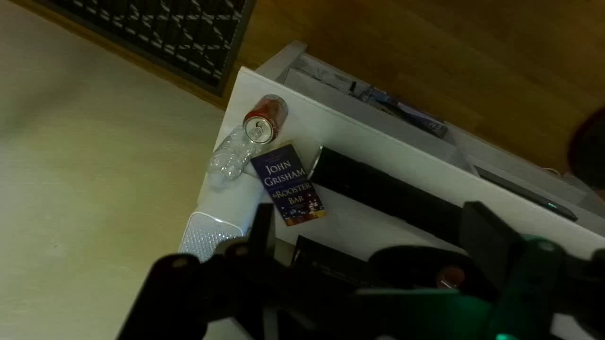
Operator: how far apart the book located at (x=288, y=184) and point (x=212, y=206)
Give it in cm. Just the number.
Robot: 17.2
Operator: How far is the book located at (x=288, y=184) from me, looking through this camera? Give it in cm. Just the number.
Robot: 77.8
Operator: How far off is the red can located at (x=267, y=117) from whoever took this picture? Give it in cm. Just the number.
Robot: 61.2
